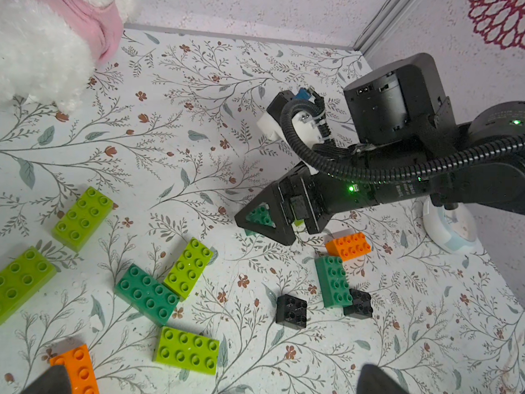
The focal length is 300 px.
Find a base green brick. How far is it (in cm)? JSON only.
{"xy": [25, 276], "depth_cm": 28.4}
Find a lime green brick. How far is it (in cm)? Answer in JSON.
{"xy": [82, 219], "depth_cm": 32.4}
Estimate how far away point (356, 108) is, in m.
0.266
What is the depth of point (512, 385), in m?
0.479
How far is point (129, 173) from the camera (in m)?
0.392
